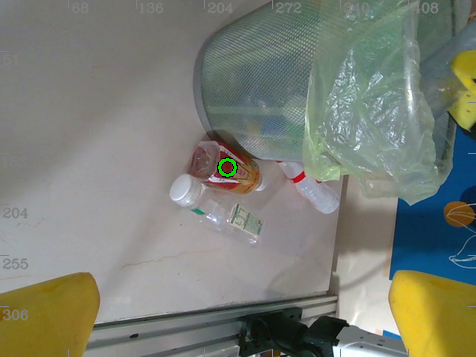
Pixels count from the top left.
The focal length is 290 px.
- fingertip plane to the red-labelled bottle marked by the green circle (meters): 0.289
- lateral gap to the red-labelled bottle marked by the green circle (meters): 0.019 to the left
